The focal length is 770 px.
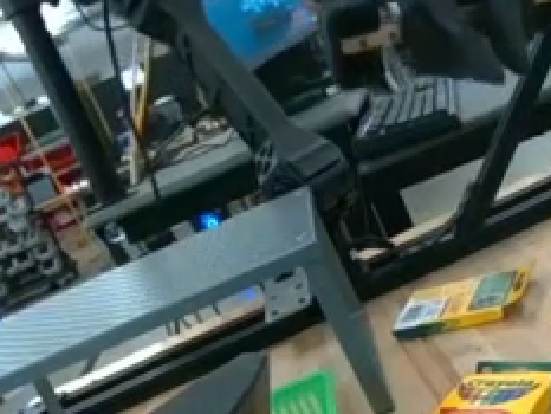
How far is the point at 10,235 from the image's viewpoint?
14.764 feet

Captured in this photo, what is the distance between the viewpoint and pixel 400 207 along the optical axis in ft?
3.70

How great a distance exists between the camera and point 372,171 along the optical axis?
1103mm

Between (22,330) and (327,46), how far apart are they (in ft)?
1.14

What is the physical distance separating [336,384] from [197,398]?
1.756 ft

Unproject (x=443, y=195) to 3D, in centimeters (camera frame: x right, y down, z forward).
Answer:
(24.7, -1.7, 110.4)

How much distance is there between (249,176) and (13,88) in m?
3.67

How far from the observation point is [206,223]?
1.22 metres

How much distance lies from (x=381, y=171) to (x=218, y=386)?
102.7 centimetres

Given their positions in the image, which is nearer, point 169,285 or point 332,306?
point 332,306

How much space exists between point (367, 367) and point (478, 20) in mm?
244

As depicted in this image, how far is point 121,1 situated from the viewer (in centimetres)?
77.7

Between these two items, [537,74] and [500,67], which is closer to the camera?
[500,67]

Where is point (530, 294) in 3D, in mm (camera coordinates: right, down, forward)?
(208, 71, 604)

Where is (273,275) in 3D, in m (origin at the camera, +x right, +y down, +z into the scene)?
(0.000, 0.045, 0.498)

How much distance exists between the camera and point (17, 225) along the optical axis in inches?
177.08

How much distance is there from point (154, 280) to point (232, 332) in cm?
22.4

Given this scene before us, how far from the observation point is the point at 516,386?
18.14 inches

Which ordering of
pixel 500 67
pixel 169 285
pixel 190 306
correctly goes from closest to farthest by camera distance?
1. pixel 500 67
2. pixel 190 306
3. pixel 169 285

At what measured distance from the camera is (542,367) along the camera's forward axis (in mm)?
473

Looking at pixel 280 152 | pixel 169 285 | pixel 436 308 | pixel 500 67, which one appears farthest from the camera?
pixel 280 152

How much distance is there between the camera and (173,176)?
1262 mm
